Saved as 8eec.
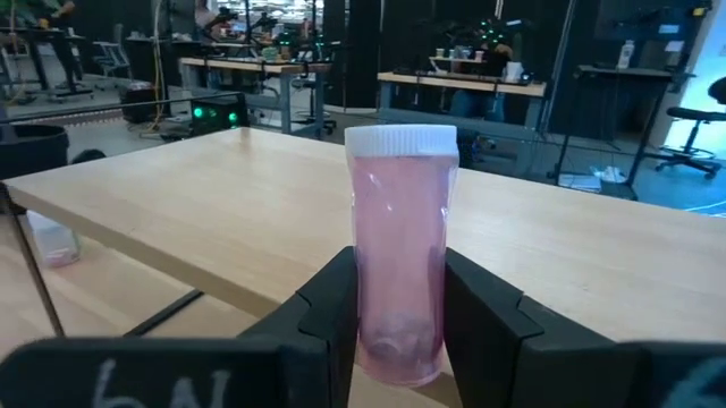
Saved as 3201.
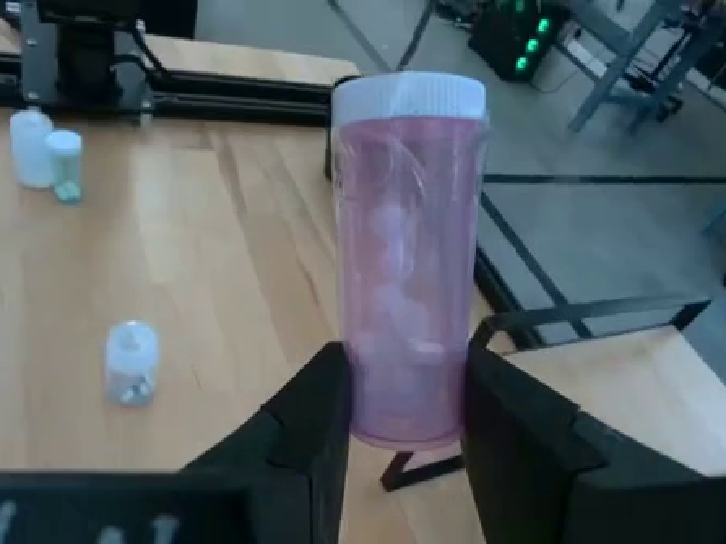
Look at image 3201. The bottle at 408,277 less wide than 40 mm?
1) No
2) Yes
2
